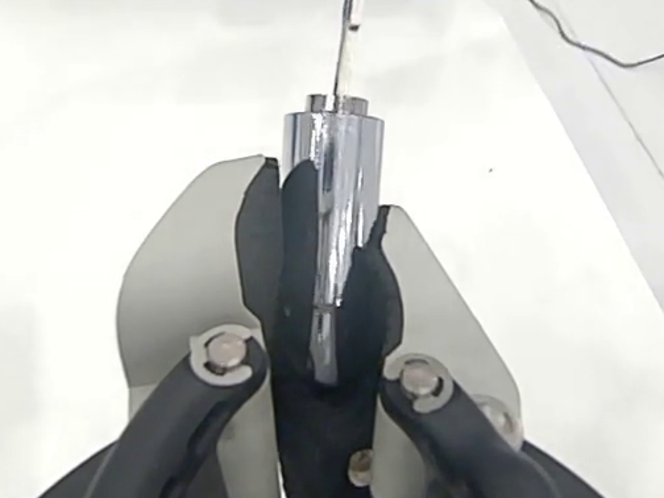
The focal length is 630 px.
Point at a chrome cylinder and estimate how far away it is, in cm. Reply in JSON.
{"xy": [337, 138], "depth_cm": 11.7}
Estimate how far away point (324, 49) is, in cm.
55.7
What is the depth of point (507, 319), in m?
0.41
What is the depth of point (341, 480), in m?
0.11
